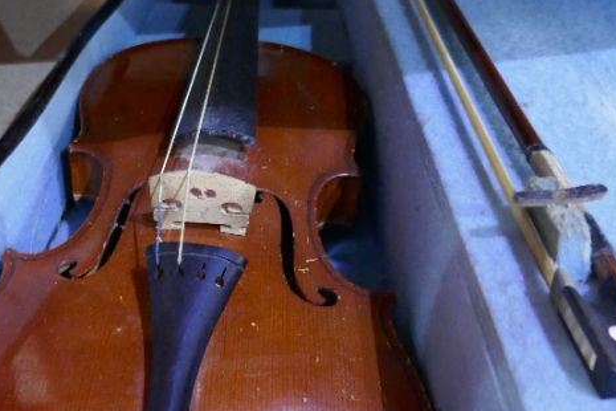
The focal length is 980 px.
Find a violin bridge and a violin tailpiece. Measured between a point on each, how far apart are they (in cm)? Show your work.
Violin bridge: pixel (203, 200), depth ≈ 47.8 cm
Violin tailpiece: pixel (175, 369), depth ≈ 39.5 cm
Difference in the image plane ≈ 6.8 cm
Depth difference = 47.8 − 39.5 = 8.3 cm
Total distance = √(difference in the image plane² + depth difference²) = √(6.8² + 8.3²) = 10.7 cm
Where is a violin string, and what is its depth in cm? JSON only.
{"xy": [182, 117], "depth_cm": 53.5}
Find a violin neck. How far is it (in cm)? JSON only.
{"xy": [229, 58], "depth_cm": 58.8}
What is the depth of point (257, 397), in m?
0.395
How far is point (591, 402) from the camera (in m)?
0.331
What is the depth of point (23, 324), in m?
0.427
